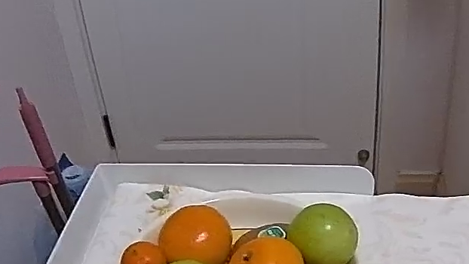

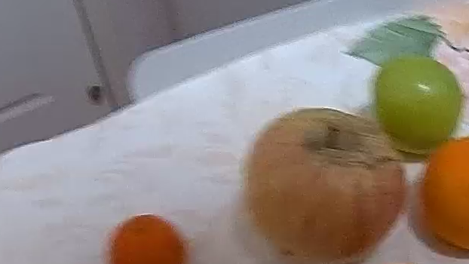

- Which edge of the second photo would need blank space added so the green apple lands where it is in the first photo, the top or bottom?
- Top.
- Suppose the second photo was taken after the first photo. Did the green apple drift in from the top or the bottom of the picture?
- The bottom.
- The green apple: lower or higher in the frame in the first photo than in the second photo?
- Lower.
